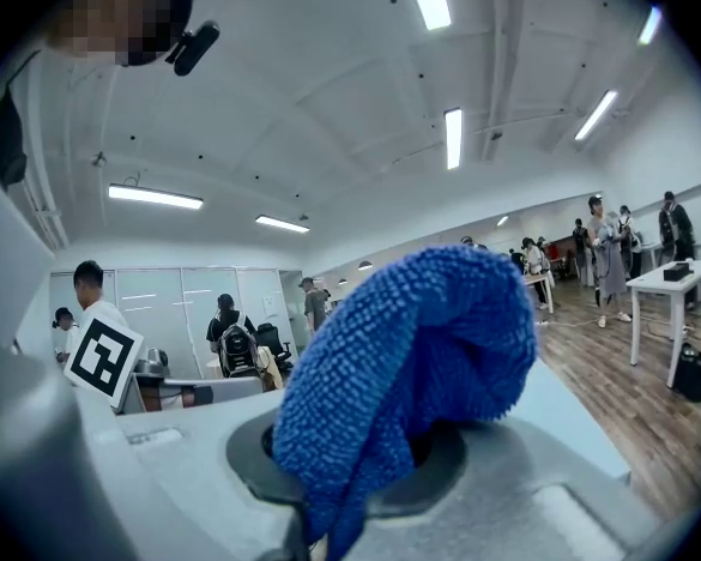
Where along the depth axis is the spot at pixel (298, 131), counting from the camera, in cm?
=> 228.8 cm
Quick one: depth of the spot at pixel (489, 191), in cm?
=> 325.4 cm
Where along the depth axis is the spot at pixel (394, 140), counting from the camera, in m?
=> 2.805 m
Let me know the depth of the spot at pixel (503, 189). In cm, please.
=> 309.5 cm
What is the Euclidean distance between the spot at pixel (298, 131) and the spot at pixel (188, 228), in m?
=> 2.642 m
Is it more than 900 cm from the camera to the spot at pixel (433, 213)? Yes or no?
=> no
